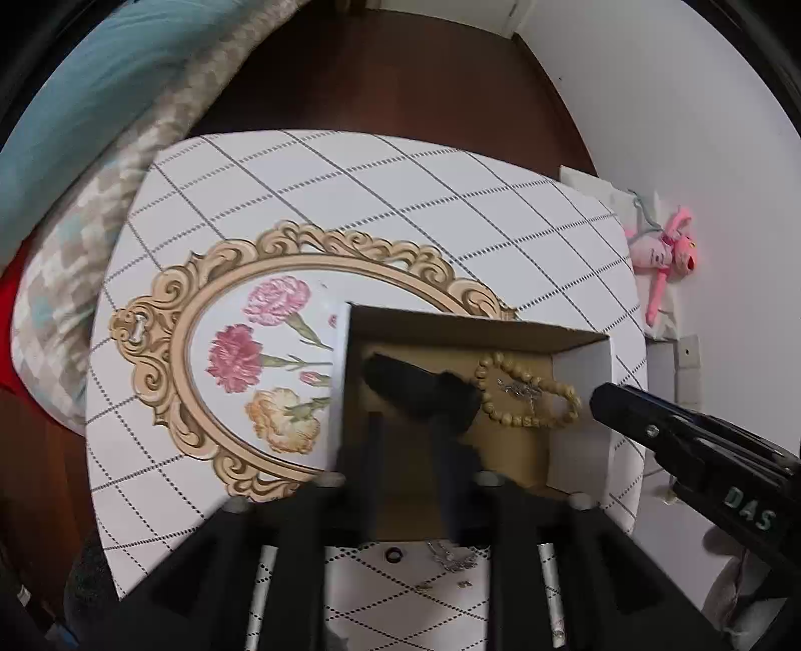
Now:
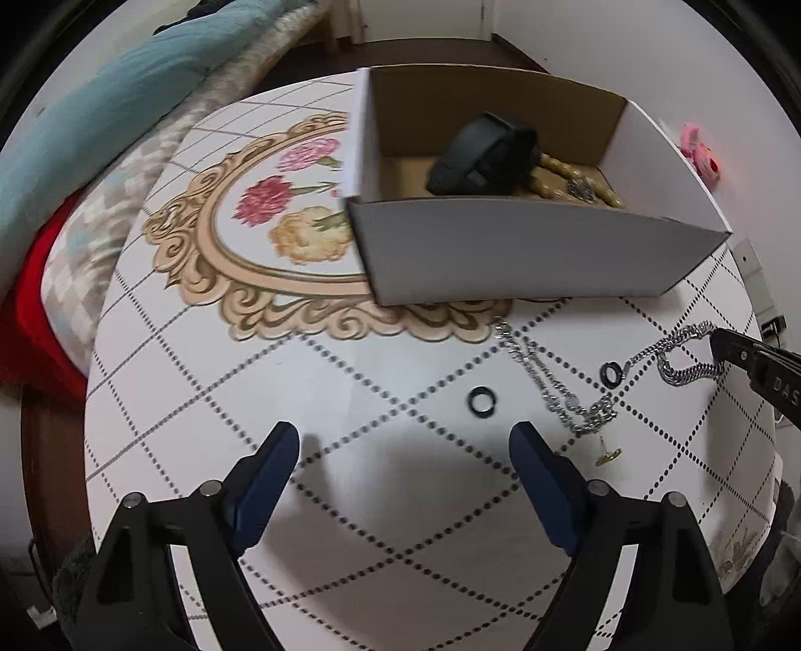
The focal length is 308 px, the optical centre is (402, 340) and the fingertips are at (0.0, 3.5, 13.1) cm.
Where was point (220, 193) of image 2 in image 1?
[189, 321]
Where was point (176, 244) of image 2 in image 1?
[153, 375]
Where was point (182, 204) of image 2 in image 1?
[150, 317]
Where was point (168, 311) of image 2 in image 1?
[163, 450]
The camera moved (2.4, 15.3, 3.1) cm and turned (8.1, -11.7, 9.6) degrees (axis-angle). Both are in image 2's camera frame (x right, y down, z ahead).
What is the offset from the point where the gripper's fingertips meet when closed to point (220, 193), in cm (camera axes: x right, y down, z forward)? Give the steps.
In image 1: (189, 321)
Lens distortion: too large to triangulate
Depth ≈ 18.6 cm
Right of the camera ≈ -14.0 cm
Down from the camera ≈ -11.3 cm
From the fingertips = (right, down, depth) - fingertips = (-14.0, -11.3, 18.6) - (0.0, 3.5, 13.1) = (-14.0, -14.8, 5.5) cm
Between the fingers? no
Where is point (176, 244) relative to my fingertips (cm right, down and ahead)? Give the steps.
In image 1: (153, 375)
Lens distortion: too large to triangulate
Depth ≈ 17.3 cm
Right of the camera ≈ -16.7 cm
Down from the camera ≈ -7.1 cm
From the fingertips = (right, down, depth) - fingertips = (-16.7, -7.1, 17.3) - (0.0, 3.5, 13.1) = (-16.7, -10.6, 4.2) cm
Between the fingers? no
